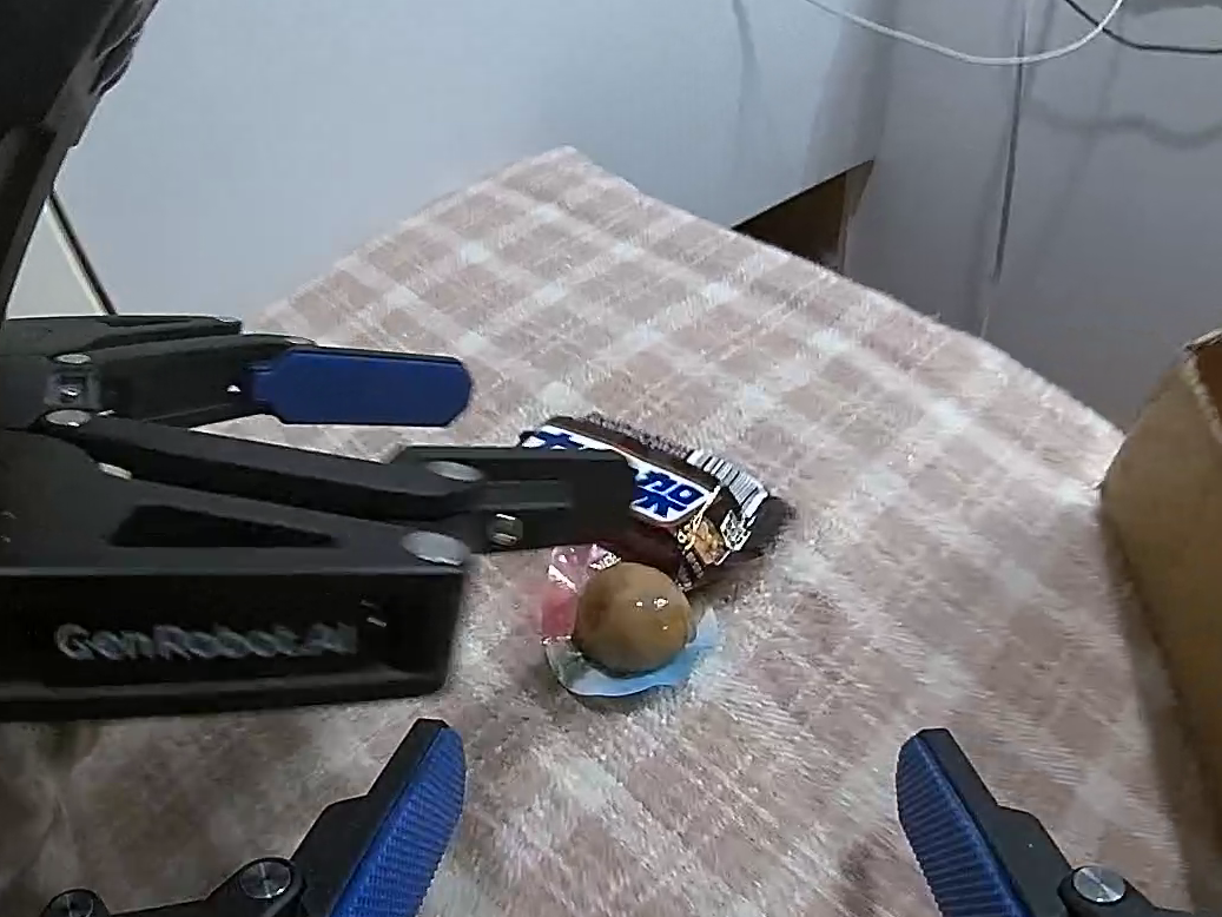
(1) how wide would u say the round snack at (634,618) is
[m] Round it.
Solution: 0.03 m.
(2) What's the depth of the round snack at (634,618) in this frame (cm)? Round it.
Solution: 16 cm.
